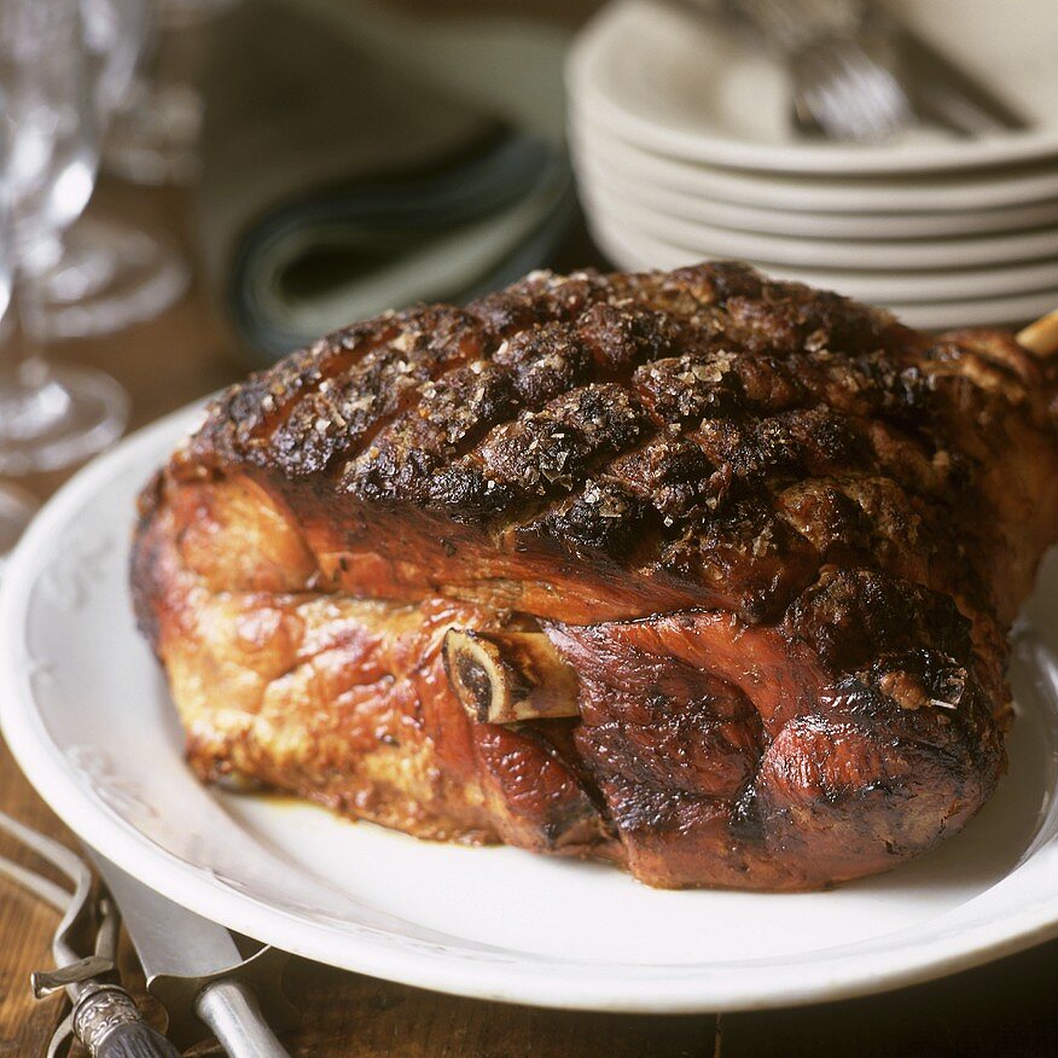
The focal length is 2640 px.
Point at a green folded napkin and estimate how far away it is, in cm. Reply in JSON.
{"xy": [373, 160], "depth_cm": 107.8}
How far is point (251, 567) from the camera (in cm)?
72.1
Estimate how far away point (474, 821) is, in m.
0.70
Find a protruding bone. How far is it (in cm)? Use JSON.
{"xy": [509, 676], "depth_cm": 66.5}
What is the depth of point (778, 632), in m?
0.65
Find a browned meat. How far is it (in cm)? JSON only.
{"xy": [617, 570], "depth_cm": 65.8}
